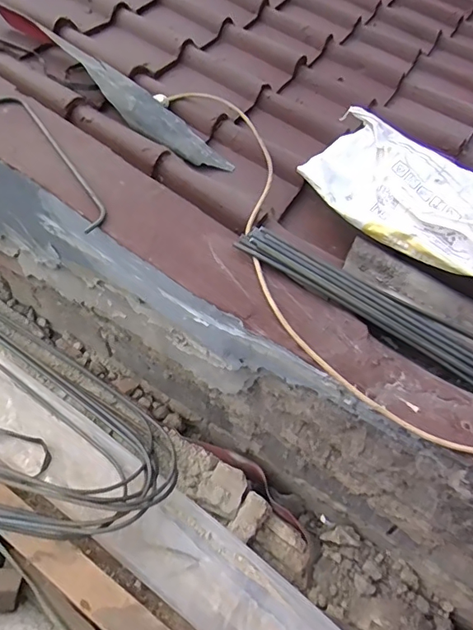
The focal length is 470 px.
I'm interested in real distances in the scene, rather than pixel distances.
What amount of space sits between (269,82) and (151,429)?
87.0 cm

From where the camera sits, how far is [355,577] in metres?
0.992

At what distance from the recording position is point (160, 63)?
1.096m

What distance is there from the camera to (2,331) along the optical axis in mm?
1245

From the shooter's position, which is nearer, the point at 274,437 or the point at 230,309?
the point at 230,309

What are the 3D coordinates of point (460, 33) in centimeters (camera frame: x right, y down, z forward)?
(77.2, -97.1, 151.1)

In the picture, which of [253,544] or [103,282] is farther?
[253,544]

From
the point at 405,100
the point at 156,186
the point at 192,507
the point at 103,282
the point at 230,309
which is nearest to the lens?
the point at 230,309

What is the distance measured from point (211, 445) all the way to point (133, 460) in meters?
0.173

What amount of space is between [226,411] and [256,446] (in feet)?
0.374

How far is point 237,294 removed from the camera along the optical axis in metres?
0.717

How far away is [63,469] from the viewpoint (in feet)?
3.470

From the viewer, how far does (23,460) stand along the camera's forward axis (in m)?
1.074

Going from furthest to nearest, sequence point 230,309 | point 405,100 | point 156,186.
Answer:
point 405,100 → point 156,186 → point 230,309

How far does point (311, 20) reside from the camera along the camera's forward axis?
1.273 metres

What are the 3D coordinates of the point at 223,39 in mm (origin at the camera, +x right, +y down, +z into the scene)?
(-36, -764, 1214)

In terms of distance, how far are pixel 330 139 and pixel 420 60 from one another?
1.877 ft

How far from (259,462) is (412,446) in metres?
0.441

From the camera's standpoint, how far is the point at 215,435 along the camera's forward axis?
3.735 ft

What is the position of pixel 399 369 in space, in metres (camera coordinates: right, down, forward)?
(0.251, 0.081, 0.734)

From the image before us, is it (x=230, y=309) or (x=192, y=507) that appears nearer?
(x=230, y=309)

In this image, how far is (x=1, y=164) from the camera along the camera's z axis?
0.761 m

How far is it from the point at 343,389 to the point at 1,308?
1.015 metres
